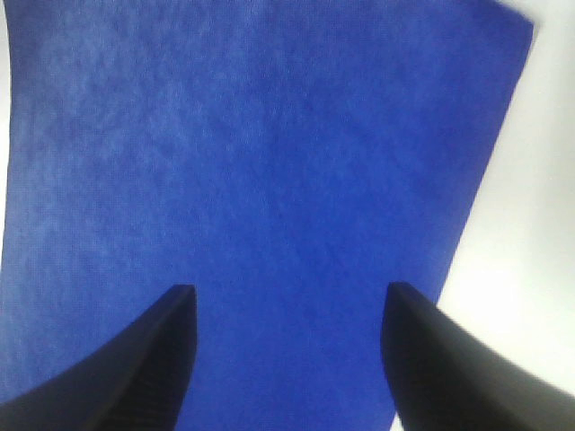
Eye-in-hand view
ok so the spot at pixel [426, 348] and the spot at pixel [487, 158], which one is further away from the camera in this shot spot at pixel [487, 158]
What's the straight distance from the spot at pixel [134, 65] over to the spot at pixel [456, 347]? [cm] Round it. 28
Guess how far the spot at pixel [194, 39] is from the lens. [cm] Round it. 28
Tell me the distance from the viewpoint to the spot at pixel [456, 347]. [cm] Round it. 9
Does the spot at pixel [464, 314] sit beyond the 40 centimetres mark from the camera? nope
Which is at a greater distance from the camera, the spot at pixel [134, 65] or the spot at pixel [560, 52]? spot at pixel [134, 65]
